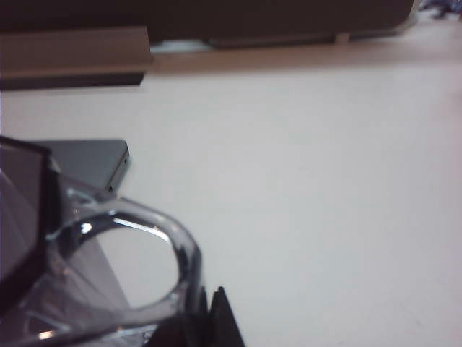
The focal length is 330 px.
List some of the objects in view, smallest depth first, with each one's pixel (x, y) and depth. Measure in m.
1. gray laptop: [102, 164], 0.290 m
2. black monitor: [165, 19], 0.517 m

